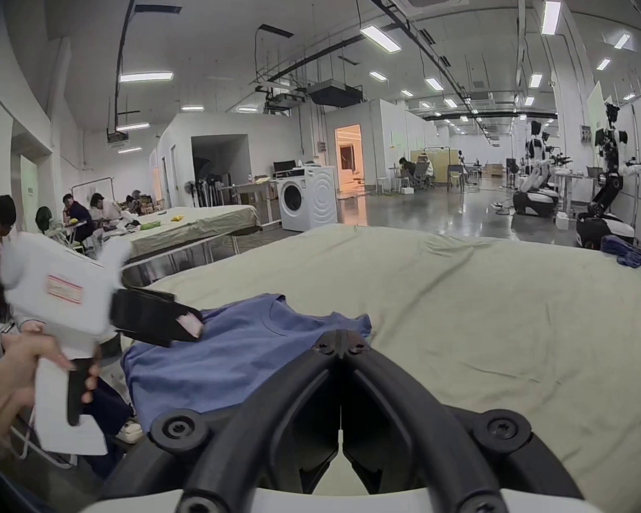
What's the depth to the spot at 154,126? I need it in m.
About 6.480 m
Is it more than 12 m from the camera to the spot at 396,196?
Nope
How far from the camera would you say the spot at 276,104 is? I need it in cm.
About 669.4 cm
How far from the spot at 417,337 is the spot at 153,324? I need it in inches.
About 15.8 in
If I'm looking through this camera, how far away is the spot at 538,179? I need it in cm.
About 247.8 cm
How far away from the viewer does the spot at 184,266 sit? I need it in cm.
About 264.9 cm
